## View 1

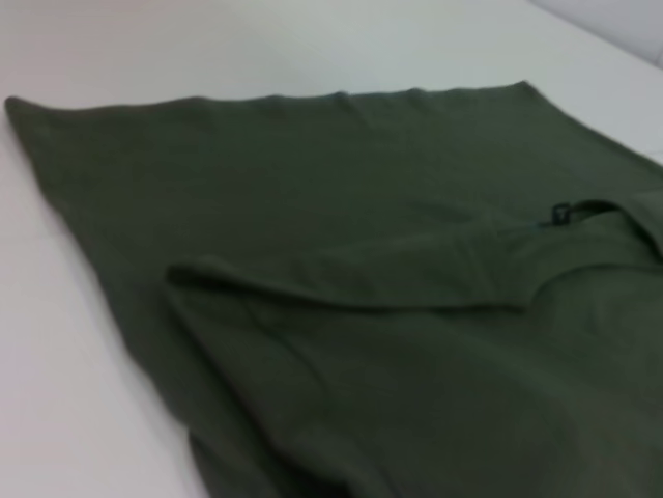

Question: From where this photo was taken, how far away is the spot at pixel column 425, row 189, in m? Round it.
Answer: 0.47

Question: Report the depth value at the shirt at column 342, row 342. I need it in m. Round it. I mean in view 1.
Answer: 0.32

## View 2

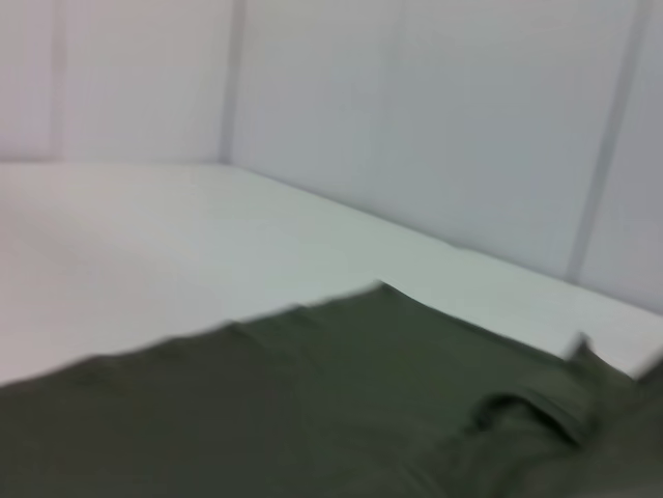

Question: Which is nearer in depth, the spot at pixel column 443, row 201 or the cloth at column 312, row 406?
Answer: cloth at column 312, row 406

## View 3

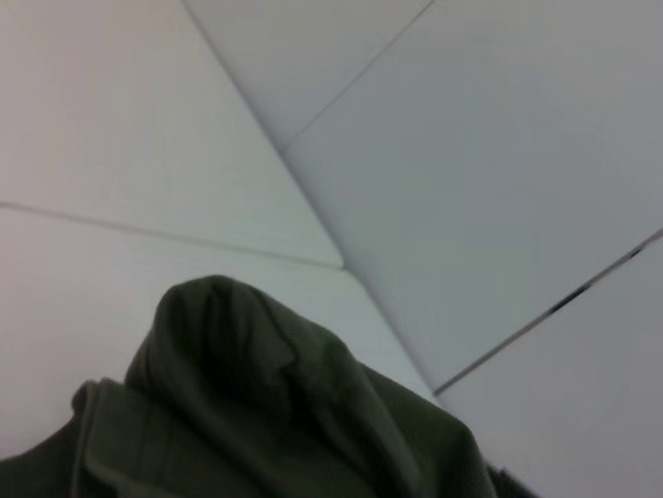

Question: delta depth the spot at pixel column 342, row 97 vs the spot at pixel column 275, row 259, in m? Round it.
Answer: 0.20

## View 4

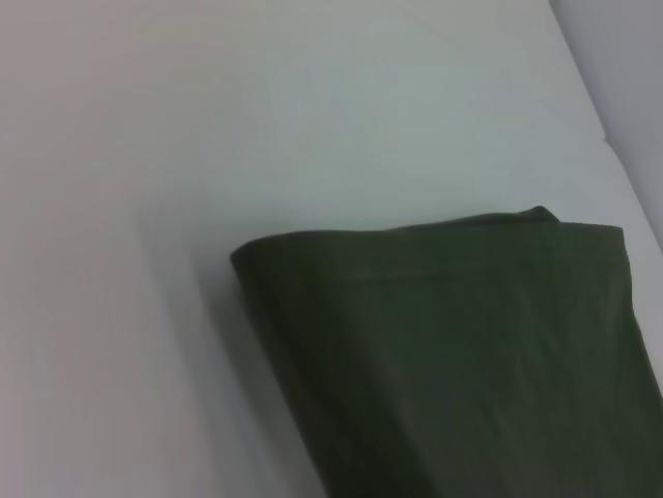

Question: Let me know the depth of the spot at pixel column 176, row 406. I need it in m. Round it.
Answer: 0.17

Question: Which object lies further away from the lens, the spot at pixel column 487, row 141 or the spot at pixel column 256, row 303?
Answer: spot at pixel column 487, row 141

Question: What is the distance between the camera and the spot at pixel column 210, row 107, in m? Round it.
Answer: 0.23

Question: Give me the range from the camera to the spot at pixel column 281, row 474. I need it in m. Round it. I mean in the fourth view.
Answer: 0.19

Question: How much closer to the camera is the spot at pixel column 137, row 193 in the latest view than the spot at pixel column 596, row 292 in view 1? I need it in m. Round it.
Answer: 0.21

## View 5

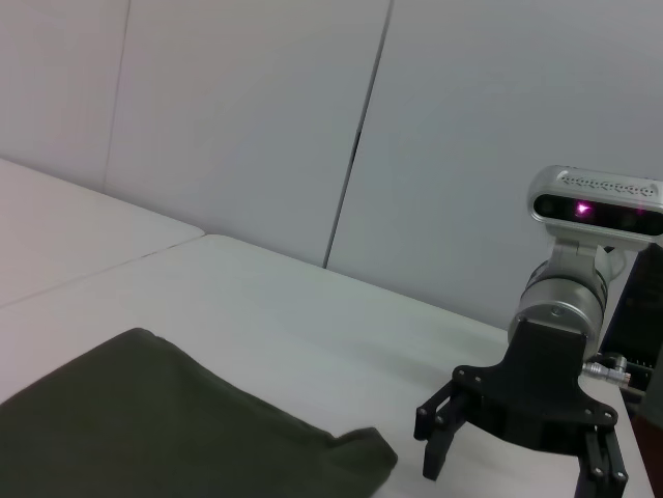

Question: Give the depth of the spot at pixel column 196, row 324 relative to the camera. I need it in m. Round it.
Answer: 0.64

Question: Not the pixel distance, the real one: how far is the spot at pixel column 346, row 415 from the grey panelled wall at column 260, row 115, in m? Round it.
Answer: 0.52

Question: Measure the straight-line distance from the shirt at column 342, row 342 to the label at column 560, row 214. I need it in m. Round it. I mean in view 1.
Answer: 0.25

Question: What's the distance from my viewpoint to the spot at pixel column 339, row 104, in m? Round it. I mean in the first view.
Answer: 0.56

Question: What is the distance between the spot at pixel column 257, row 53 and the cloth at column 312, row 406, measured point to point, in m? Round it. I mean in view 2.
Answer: 1.00

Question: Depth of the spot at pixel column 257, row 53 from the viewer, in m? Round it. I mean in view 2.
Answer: 1.31

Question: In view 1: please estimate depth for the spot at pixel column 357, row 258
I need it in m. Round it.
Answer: 0.38

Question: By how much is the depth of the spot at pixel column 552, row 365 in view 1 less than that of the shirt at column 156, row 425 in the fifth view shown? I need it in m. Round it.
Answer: 0.13

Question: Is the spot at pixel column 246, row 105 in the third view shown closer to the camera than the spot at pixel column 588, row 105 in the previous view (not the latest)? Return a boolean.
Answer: False

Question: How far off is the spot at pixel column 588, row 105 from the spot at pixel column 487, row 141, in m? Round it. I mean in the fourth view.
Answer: 0.36

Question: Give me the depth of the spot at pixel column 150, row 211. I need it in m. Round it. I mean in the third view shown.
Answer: 0.51

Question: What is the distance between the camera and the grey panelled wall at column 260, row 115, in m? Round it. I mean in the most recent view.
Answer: 0.92

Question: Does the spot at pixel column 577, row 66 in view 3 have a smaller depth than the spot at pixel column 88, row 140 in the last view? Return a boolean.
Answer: True

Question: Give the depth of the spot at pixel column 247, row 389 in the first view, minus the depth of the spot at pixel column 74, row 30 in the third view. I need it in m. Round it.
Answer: -0.35

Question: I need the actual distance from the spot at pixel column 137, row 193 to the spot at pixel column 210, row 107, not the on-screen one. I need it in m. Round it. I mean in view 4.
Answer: 0.06

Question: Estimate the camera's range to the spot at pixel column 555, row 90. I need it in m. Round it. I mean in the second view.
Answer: 0.95

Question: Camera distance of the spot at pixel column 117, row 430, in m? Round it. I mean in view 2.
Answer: 0.40

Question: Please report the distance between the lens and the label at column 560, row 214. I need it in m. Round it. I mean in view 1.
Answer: 0.48

